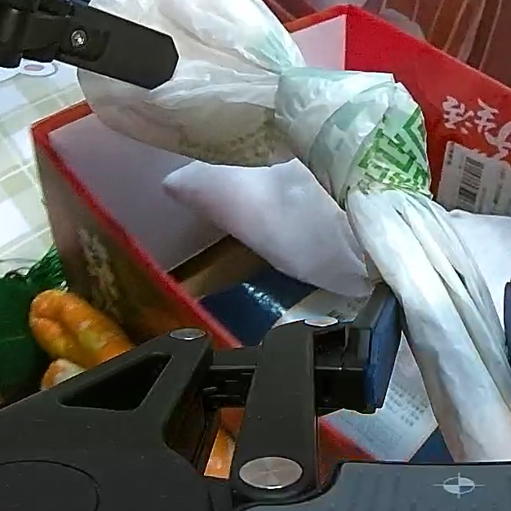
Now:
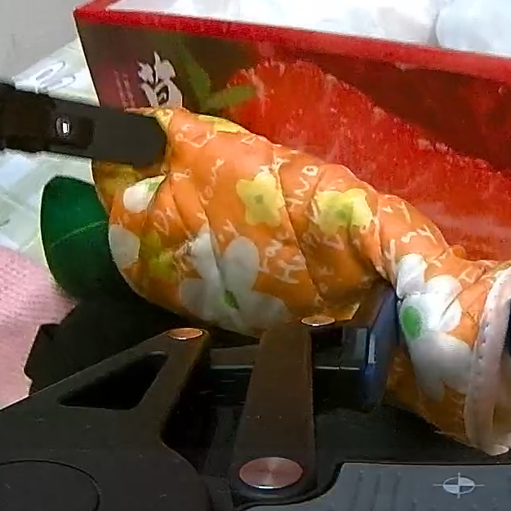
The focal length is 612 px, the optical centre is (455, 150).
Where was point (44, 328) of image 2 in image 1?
out of view
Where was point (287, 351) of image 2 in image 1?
on the gripper
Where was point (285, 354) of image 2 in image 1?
on the gripper
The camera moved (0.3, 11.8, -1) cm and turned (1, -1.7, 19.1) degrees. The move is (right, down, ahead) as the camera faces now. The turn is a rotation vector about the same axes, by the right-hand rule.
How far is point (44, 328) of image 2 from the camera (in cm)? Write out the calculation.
Same point in image 1: out of view, so can't triangulate
Estimated depth ~ 22.1 cm
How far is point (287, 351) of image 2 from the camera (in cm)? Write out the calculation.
Same point in image 1: it moves with the camera, so can't triangulate
Estimated depth ~ 8.3 cm
